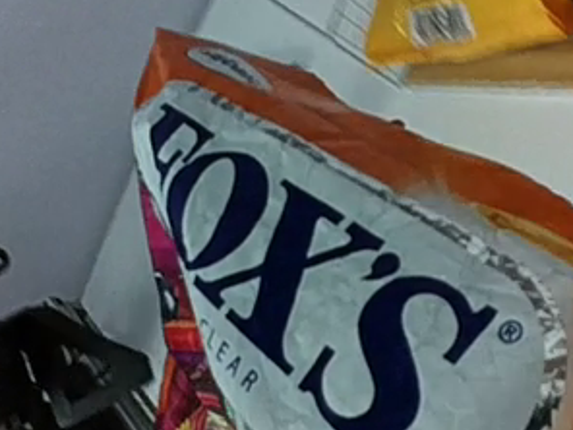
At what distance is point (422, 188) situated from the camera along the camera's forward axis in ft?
0.287

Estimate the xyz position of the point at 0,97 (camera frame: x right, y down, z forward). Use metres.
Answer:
(-0.289, -0.115, 0.624)

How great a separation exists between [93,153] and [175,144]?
631 millimetres

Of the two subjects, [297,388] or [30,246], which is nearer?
[297,388]

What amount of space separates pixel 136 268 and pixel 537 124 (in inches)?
17.09

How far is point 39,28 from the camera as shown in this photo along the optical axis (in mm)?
625

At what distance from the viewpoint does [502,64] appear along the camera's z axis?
0.383m

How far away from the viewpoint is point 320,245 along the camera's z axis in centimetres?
8.4

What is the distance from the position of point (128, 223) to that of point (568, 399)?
2.183 feet

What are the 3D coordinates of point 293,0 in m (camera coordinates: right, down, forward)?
(0.005, -0.196, 0.588)

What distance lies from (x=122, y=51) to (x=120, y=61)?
0.011 m

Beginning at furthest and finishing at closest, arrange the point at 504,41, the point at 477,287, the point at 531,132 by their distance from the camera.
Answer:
the point at 531,132
the point at 504,41
the point at 477,287

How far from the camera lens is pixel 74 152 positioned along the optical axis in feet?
2.268

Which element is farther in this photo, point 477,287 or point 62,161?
point 62,161

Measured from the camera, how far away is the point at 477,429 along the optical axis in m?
0.065

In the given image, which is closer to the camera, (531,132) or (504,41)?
(504,41)

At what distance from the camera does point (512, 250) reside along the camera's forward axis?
0.076 m

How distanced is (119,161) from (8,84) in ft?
0.511

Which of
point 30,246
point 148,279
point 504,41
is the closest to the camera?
point 504,41

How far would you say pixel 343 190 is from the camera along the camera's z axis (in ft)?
0.285

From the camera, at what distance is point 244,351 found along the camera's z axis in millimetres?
83

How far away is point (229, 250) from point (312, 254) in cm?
1.3

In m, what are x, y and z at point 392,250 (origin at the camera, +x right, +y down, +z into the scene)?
(0.013, 0.004, 0.079)
